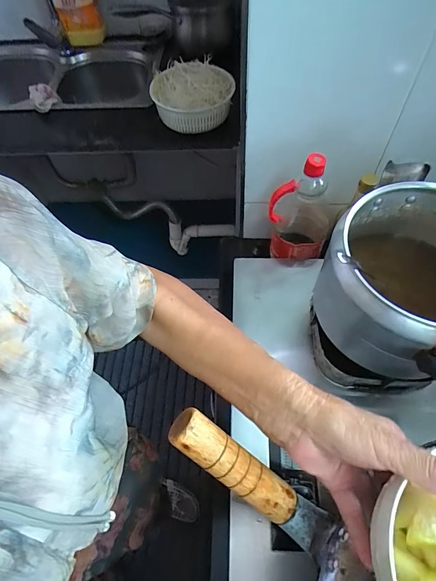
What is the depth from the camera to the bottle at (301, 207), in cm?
68.1
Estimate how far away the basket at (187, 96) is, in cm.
91.4
